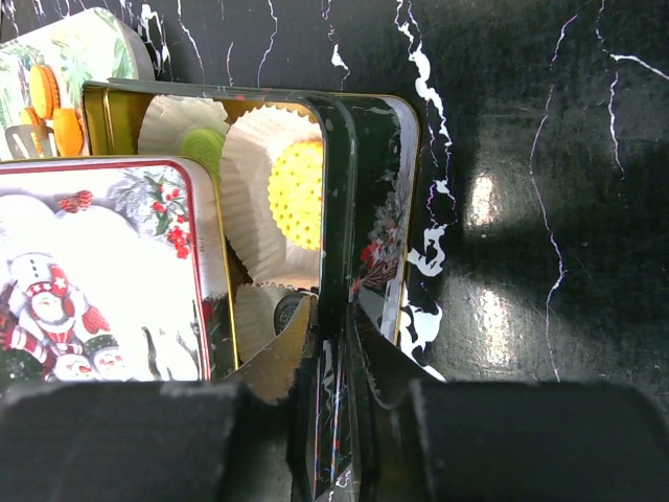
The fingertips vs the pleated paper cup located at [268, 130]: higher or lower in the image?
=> Lower
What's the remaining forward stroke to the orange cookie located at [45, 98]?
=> Approximately 27 centimeters
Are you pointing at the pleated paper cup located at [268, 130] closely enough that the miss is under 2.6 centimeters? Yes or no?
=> No
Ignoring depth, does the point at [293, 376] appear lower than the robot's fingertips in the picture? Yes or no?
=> Yes
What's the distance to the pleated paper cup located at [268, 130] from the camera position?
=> Approximately 17 centimeters
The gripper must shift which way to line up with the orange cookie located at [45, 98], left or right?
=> Left
